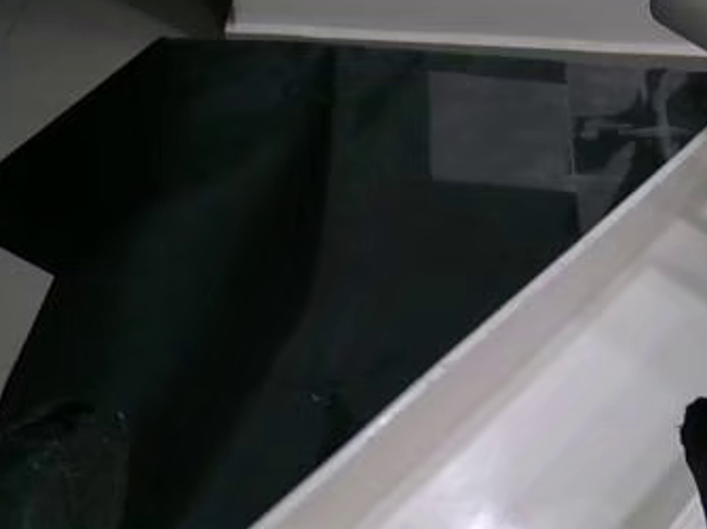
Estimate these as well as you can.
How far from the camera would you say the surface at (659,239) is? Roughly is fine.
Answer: Measured from the camera, the surface at (659,239) is 0.29 m away.
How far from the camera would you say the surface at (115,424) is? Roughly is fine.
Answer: Measured from the camera, the surface at (115,424) is 0.10 m away.
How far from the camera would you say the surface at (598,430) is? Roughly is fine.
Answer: Measured from the camera, the surface at (598,430) is 0.23 m away.
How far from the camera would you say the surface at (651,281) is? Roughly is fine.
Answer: Measured from the camera, the surface at (651,281) is 0.28 m away.
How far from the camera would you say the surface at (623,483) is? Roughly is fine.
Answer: Measured from the camera, the surface at (623,483) is 0.22 m away.
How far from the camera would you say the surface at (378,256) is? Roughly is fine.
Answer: Measured from the camera, the surface at (378,256) is 0.31 m away.
